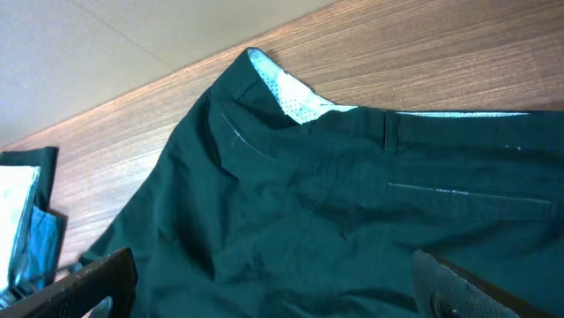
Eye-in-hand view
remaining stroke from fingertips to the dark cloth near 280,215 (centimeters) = 21.4
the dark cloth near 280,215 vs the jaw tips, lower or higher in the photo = higher
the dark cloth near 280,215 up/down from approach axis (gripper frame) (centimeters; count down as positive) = 13.5
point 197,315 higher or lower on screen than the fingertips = lower
